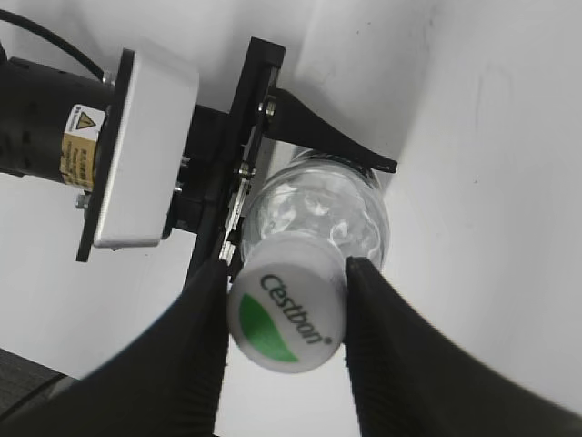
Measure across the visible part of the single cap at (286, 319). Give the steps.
True size ≈ 3.7 cm
Opposite edges: (286, 232), (286, 373)
Apparent size = 373 − 232 = 141 px
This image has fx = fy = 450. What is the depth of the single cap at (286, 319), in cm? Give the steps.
Distance = focal length × true size ÷ apparent size = 450 × 3.7 ÷ 141 = 11.8 cm
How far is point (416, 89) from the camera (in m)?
0.261
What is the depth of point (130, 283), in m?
0.331
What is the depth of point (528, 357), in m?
0.290
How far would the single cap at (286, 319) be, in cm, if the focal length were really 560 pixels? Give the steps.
Distance = focal length × true size ÷ apparent size = 560 × 3.7 ÷ 141 = 14.7 cm
